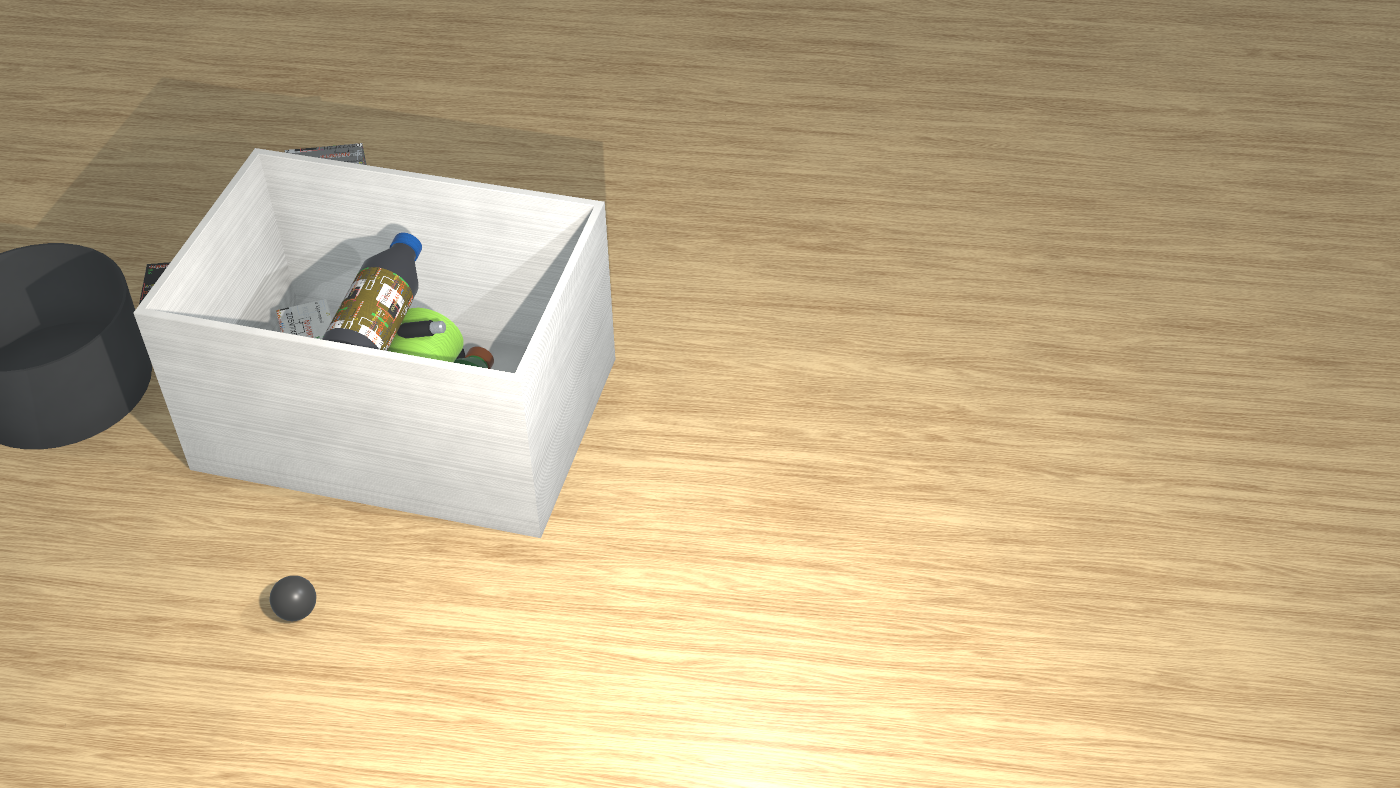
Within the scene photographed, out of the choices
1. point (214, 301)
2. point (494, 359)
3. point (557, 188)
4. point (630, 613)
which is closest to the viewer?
point (630, 613)

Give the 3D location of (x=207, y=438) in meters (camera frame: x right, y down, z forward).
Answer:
(-0.493, 0.045, 1.594)

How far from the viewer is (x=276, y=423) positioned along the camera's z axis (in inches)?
60.95

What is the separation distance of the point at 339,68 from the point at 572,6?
0.340 meters

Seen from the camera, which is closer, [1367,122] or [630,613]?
[630,613]

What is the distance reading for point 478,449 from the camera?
1498 mm

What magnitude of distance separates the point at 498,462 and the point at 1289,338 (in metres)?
0.888

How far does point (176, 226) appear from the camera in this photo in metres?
1.916

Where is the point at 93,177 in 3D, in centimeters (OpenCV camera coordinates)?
(-75.6, -27.0, 198.5)

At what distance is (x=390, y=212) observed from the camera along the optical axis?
166.5cm

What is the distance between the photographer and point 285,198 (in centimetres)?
168.9

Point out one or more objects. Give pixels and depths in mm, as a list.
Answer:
- plug [421,329]: 1559 mm

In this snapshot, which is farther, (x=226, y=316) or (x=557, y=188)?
(x=557, y=188)

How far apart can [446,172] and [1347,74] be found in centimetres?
119.0

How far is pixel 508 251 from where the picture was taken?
166.1 centimetres

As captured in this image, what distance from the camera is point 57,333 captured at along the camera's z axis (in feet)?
5.842

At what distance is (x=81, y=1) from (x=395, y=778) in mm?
1401

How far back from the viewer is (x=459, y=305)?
68.42 inches
